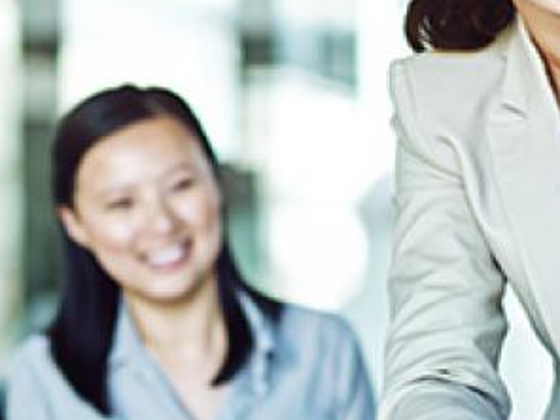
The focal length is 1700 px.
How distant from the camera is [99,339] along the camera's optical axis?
2675mm

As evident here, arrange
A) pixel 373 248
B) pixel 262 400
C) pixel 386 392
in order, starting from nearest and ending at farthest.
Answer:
pixel 386 392, pixel 262 400, pixel 373 248

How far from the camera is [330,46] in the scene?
267 inches

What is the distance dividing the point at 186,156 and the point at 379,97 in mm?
4031

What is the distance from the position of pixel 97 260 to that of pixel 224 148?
4.18m

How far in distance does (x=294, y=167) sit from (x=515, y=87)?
4.88 meters

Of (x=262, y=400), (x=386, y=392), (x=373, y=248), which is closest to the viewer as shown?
(x=386, y=392)

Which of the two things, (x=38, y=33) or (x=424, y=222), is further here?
(x=38, y=33)

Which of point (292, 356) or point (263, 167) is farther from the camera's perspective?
point (263, 167)

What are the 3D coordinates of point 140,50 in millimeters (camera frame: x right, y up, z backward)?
(-575, 665, -7144)

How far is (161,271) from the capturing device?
102 inches

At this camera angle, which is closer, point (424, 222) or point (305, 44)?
point (424, 222)

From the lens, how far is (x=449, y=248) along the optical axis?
1.90m

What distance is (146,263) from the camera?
261 centimetres

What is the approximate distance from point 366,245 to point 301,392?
3937 mm

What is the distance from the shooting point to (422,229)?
1927 mm

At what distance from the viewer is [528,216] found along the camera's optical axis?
185cm

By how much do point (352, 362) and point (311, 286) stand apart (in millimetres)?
3947

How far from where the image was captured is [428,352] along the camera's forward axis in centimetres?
183

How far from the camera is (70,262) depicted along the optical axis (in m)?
2.74

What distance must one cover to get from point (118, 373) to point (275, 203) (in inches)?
164

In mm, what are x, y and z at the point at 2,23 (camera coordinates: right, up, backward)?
(-1142, 771, -7153)

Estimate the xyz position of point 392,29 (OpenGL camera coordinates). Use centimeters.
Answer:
(44, 71, -665)
